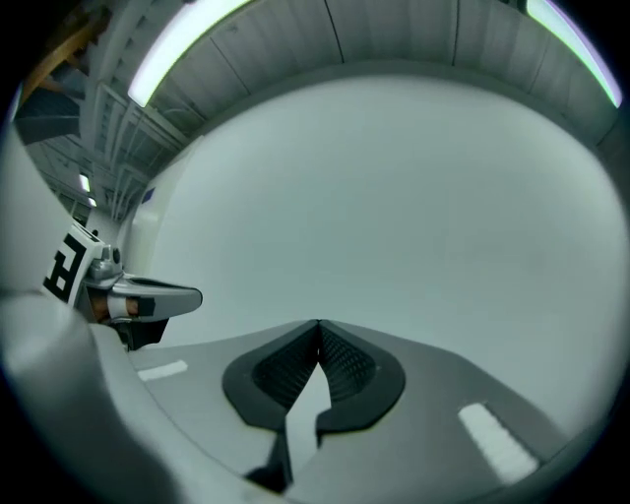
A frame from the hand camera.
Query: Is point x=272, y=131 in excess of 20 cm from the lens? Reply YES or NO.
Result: YES
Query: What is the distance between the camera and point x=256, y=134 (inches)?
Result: 18.7 in
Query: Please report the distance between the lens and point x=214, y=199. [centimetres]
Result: 43.5 cm
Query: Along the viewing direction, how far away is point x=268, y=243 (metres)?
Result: 0.316 m
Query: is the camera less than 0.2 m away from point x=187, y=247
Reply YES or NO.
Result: NO
